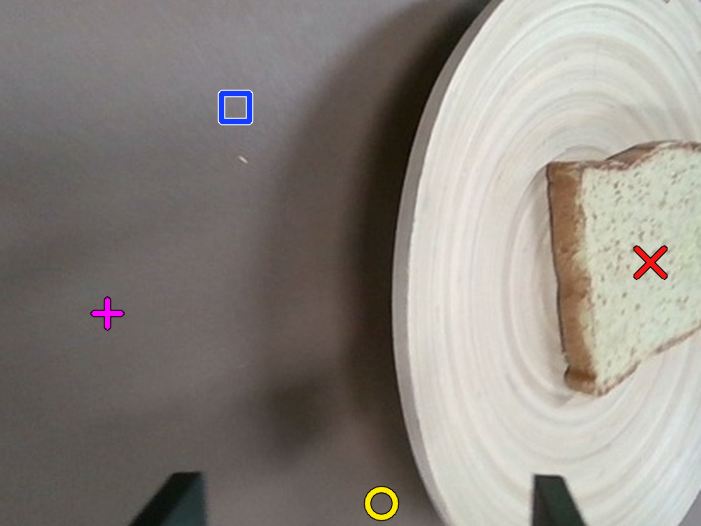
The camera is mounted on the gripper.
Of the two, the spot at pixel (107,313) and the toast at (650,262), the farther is the toast at (650,262).
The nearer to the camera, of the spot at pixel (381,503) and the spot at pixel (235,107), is the spot at pixel (235,107).
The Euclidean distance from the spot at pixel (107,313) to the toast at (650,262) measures 26.4 cm.
